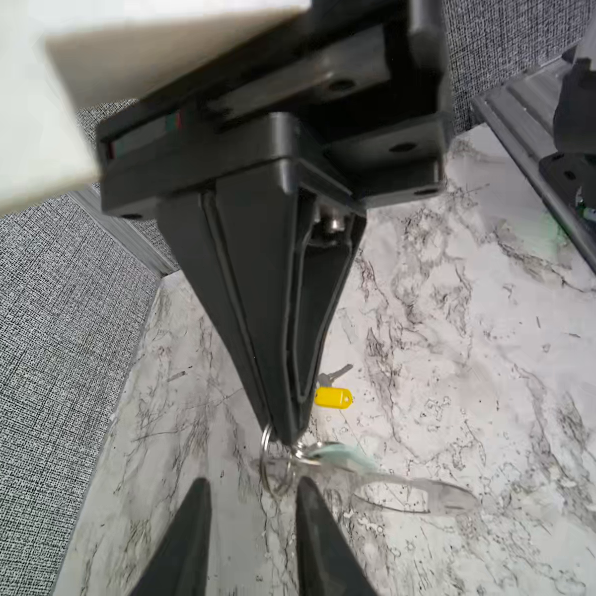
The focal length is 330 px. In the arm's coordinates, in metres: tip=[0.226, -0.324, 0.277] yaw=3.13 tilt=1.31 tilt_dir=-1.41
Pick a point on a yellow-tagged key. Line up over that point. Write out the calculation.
Yellow-tagged key: at (332, 397)
Where the gripper would land: below the image
Offset right in the image ≈ -0.049 m
Offset up in the image ≈ 0.179 m
Image right, in the arm's axes = (cos(yaw), sin(yaw)) = (cos(3.13), sin(3.13)) = (-1.000, 0.012)
Image up, in the arm's axes = (-sin(yaw), cos(yaw)) = (-0.012, -1.000)
Move = offset right × image right + offset up × image up = -0.049 × (-1.000, 0.012) + 0.179 × (-0.012, -1.000) = (0.047, -0.180) m
Goal = tip + move = (0.226, -0.324) + (0.047, -0.180) = (0.273, -0.504) m
Length of the move = √(0.047² + (-0.180)²) = 0.186 m
Lined up to begin with (within 0.02 m)? 0.186 ≥ 0.02, so no
